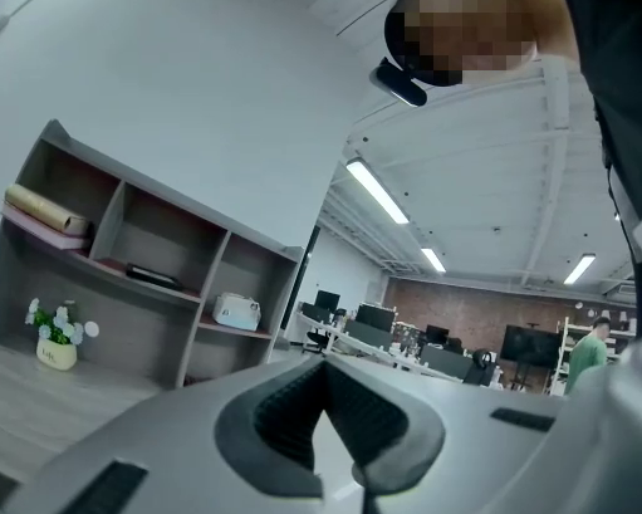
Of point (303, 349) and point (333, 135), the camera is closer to point (333, 135).
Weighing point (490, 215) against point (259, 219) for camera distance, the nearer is point (259, 219).
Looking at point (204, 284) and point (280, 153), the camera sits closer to point (204, 284).
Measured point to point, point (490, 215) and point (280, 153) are 284 centimeters apart.
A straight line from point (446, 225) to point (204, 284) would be 331 centimeters long.
